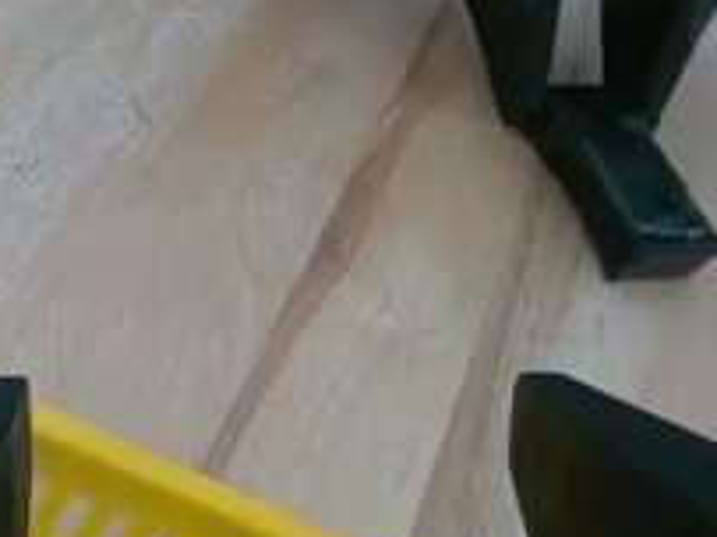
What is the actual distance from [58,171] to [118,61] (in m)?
0.045

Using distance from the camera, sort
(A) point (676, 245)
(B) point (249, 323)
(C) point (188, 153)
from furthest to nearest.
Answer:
1. (A) point (676, 245)
2. (C) point (188, 153)
3. (B) point (249, 323)

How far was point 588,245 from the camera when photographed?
1.144ft

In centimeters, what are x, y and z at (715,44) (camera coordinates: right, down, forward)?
(13.3, -8.6, 45.8)

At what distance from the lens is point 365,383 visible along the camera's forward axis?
27.7 centimetres

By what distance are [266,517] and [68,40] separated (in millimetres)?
167

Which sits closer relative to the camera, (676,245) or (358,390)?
(358,390)

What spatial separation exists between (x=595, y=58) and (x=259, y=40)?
133 millimetres

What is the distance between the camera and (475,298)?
0.312 meters

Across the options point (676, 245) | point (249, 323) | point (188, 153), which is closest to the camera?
point (249, 323)

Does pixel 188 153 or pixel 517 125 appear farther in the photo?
pixel 517 125

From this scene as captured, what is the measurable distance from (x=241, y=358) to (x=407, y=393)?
0.142ft

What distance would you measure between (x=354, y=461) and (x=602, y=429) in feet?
0.558

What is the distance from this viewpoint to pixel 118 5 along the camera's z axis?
12.30 inches

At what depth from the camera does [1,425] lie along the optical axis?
0.091 m

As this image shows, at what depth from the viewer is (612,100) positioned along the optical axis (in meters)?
0.371

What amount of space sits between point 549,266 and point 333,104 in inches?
2.97

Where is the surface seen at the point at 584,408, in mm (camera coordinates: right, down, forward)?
(18, 11, 100)

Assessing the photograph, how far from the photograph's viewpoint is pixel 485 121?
361mm

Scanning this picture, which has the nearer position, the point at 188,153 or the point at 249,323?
the point at 249,323

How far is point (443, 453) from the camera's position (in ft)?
0.905

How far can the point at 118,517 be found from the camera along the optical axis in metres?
0.174

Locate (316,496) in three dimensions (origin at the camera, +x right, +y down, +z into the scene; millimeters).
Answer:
(-10, 49, 252)
